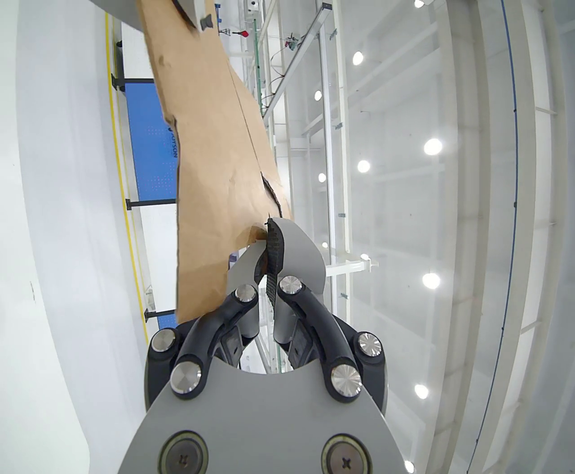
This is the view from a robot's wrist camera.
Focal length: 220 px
> quick check: point column 80, row 191 or point column 450, row 87 closer to cam?
Pretty sure it's point column 80, row 191.
> Quick check: how far is point column 85, row 404 from point column 122, row 196? No need to be exact.
Straight line: 1.8 metres.
> How far into the scene is point column 61, row 161, counting from the camera? No need to be exact.
Approximately 1.4 metres.
> Can you tell if point column 471, row 283 is closer to the camera than point column 420, row 393? (Y/N)
Y
> So how far is point column 61, row 161 from point column 450, row 87? No need to be exact.
4.0 metres or so.
> What is the depth value of point column 85, row 404? No need to be exact.
Roughly 1.3 metres.
